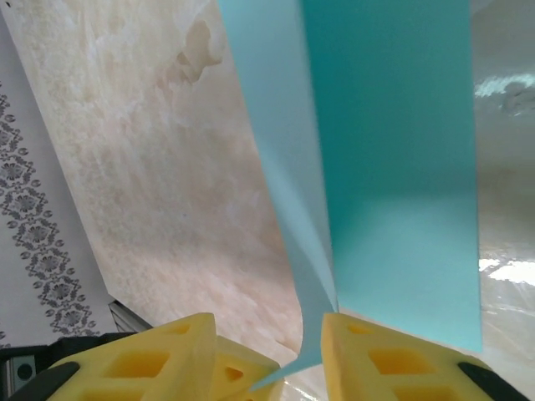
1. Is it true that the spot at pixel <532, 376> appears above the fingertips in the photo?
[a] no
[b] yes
a
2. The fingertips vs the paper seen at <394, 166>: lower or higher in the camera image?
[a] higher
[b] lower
b
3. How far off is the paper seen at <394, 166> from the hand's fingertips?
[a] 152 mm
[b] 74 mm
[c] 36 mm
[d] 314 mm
b
